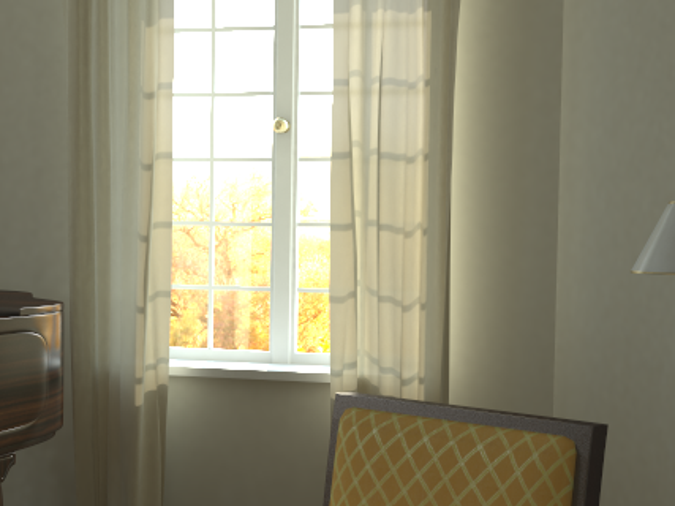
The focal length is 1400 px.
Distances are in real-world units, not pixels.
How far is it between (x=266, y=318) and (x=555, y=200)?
4.78 feet

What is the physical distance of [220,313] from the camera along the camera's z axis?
6.35m

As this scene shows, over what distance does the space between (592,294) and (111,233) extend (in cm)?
205

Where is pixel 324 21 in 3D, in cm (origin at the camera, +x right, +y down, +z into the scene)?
(-6, -101, 621)

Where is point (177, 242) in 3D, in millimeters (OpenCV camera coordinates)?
(-729, -46, 6403)

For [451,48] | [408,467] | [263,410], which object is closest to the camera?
[408,467]

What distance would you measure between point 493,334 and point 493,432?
3.07 meters

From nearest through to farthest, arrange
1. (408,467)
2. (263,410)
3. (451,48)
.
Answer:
(408,467)
(451,48)
(263,410)

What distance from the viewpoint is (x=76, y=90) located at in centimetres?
595

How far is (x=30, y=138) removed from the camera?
6.26 metres

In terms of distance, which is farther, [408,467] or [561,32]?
[561,32]

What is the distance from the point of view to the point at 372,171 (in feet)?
18.6

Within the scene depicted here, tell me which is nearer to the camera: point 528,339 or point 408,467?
point 408,467

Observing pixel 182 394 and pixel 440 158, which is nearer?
pixel 440 158

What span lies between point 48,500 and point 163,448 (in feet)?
2.32

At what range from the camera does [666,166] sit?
16.6ft

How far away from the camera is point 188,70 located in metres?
6.38

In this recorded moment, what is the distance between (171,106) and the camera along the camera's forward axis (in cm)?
588

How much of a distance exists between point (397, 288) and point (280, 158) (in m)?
0.98

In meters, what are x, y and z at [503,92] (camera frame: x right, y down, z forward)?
(0.66, -0.64, 5.66)

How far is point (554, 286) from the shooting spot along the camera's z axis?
5608mm

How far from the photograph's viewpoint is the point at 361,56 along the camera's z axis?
5714mm

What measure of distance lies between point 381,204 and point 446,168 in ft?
0.97
